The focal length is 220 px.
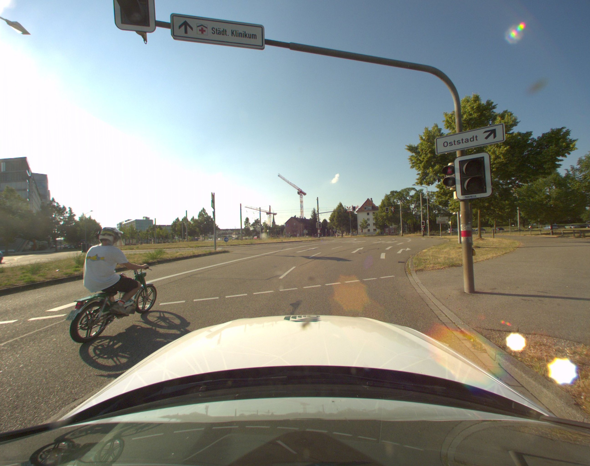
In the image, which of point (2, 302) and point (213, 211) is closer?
point (2, 302)

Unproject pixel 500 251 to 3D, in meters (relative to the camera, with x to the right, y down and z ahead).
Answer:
(10.99, 1.07, 12.05)

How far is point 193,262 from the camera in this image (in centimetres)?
1273

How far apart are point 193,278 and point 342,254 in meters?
9.65

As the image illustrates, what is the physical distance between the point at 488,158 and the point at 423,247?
1431 cm

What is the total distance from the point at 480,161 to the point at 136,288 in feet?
24.4

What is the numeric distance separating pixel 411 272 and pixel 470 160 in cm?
430

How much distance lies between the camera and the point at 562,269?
692cm

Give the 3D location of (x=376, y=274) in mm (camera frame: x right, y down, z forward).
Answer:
(2716, 1488, 7727)

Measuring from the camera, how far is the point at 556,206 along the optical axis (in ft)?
85.3

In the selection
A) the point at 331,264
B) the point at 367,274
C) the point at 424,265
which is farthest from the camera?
the point at 331,264

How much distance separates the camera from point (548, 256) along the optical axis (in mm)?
9261

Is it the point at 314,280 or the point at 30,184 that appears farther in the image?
the point at 30,184

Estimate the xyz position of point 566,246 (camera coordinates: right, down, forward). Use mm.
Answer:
(14834, 822, 12262)

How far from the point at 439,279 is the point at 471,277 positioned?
0.85m

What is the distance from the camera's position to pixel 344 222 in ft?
242

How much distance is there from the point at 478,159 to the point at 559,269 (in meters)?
5.55

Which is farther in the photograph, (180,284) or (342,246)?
(342,246)

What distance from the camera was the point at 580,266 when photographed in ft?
23.5

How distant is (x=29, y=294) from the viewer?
605cm

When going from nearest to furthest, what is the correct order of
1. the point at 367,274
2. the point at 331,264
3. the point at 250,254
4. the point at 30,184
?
the point at 367,274, the point at 331,264, the point at 250,254, the point at 30,184

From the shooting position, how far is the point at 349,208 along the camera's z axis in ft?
150

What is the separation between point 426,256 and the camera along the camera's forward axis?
35.9 feet
